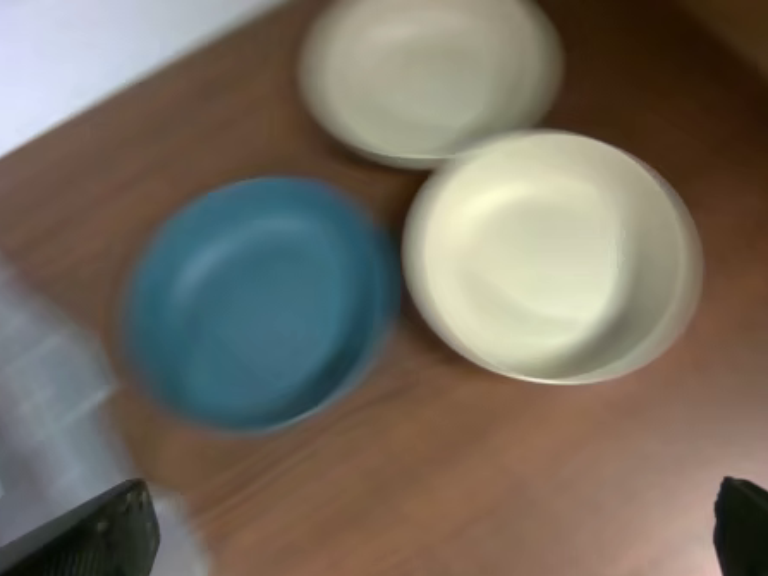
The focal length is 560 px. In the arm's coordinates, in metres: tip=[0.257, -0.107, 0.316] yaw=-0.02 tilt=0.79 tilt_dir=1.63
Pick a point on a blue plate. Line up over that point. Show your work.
Blue plate: pixel (265, 289)
Spot straight below the gripper: (456, 516)
Error right in the image ≈ -0.158 m
Error up in the image ≈ 0.175 m
Image right, in the arm's axes = (cos(yaw), sin(yaw)) = (cos(-0.02), sin(-0.02)) = (1.000, -0.020)
Image up, in the arm's axes = (-sin(yaw), cos(yaw)) = (0.020, 1.000)
Move = error right × image right + error up × image up = -0.158 × (1.000, -0.020) + 0.175 × (0.020, 1.000) = (-0.154, 0.178) m
Target = tip + move = (0.257, -0.107) + (-0.154, 0.178) = (0.103, 0.071) m
Length of the move = √((-0.154)² + 0.178²) = 0.235 m
Lined up before the move (within 0.02 m)? 0.235 ≥ 0.02, so no
